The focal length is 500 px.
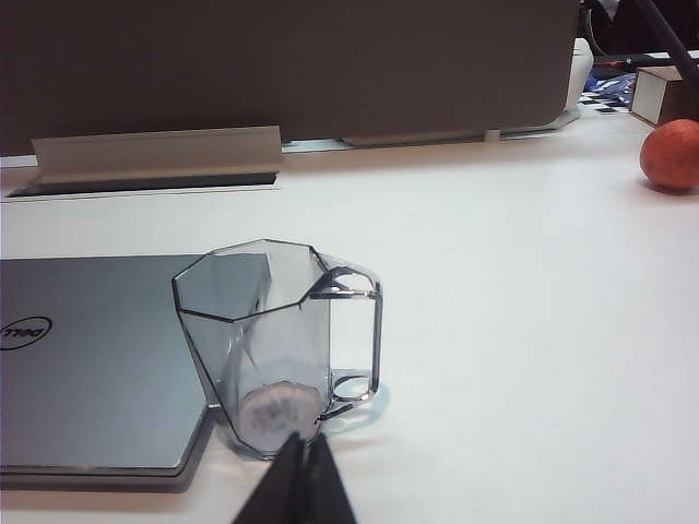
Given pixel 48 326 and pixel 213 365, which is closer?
pixel 213 365

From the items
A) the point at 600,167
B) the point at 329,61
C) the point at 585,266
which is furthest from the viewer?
the point at 329,61

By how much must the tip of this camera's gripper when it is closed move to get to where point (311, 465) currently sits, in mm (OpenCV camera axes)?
(1, 1, -2)

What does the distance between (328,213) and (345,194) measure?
0.179 ft

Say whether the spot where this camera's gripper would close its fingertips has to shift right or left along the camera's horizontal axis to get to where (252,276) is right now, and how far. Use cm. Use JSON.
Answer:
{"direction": "left", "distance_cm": 5.4}

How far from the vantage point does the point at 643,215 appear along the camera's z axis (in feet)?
1.690

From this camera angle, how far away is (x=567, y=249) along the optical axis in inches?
18.24

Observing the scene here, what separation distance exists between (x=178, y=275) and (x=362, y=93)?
1.730ft

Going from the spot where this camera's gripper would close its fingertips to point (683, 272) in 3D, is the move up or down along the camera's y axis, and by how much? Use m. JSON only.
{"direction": "up", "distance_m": 0.027}

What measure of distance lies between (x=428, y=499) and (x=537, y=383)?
0.111 metres

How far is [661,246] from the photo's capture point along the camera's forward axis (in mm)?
459

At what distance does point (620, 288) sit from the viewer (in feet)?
1.323

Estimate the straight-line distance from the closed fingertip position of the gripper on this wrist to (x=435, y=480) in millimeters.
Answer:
190

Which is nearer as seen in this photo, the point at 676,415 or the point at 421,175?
the point at 676,415

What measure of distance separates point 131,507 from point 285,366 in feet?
0.361

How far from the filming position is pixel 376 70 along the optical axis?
69.7 cm

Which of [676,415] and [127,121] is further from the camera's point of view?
[127,121]

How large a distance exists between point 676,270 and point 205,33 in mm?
621

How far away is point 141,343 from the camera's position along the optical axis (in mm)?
347

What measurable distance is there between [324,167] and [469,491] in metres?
0.526

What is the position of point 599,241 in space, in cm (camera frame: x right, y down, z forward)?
(23.0, -1.8, 47.2)

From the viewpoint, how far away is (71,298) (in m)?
0.401

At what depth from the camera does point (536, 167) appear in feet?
2.151

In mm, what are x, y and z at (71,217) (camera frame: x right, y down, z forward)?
(-342, -51, 600)

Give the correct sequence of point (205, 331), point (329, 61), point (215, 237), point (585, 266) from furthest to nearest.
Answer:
point (329, 61), point (215, 237), point (585, 266), point (205, 331)

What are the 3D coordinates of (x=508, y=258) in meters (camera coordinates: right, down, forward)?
(0.140, -0.002, 0.456)

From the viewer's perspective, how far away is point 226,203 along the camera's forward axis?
0.610 metres
